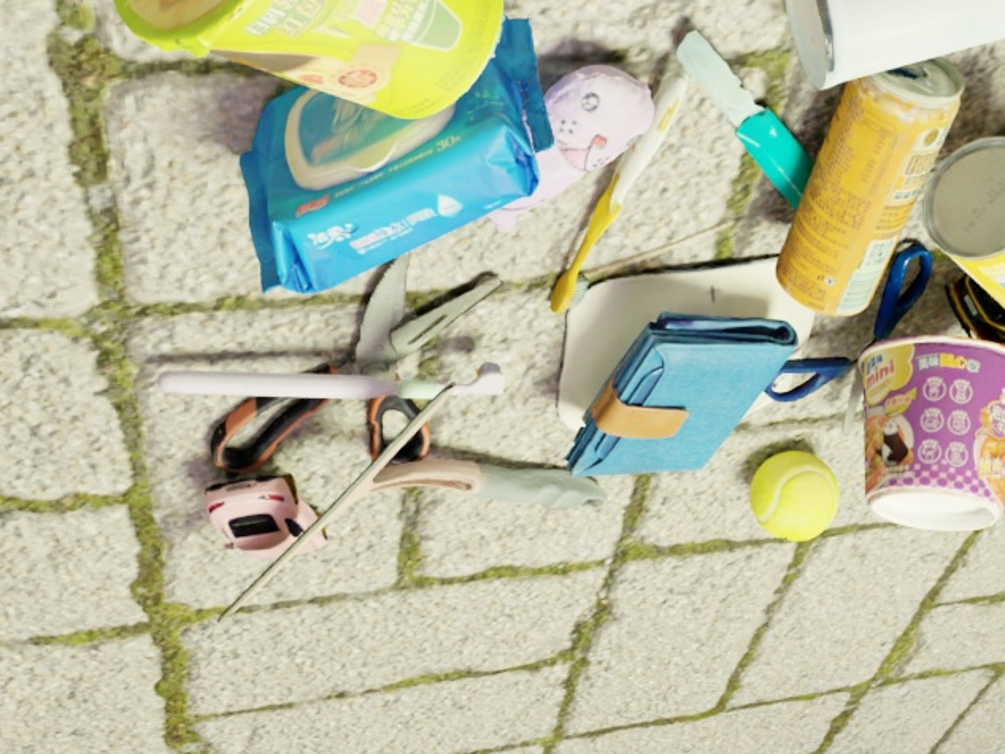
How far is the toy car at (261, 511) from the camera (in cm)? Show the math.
Opposite edges: (207, 517), (317, 517)
Real size parallel to the image plane ≈ 6.9 cm
Size in the image = 317 − 207 = 110 px
Focal length ≈ 1460 px
Distance = focal length × real size ÷ size in the image = 1460 × 6.9 ÷ 110 = 91.6 cm
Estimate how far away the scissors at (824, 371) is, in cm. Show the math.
Opposite edges: (931, 252), (786, 402)
Real size parallel to the image plane ≈ 13.5 cm
Size in the image = √((931 − 786)² + (402 − 252)²) = 209 px
Distance = focal length × real size ÷ size in the image = 1460 × 13.5 ÷ 209 = 94.3 cm
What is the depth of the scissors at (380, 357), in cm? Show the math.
Opposite edges: (217, 471), (500, 278)
Real size parallel to the image plane ≈ 20.1 cm
Size in the image = √((500 − 217)² + (471 − 278)²) = 343 px
Distance = focal length × real size ÷ size in the image = 1460 × 20.1 ÷ 343 = 85.6 cm
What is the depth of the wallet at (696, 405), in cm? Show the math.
Opposite edges: (568, 467), (793, 329)
Real size parallel to the image plane ≈ 15.8 cm
Size in the image = √((793 − 568)² + (467 − 329)²) = 264 px
Distance = focal length × real size ÷ size in the image = 1460 × 15.8 ÷ 264 = 87.4 cm
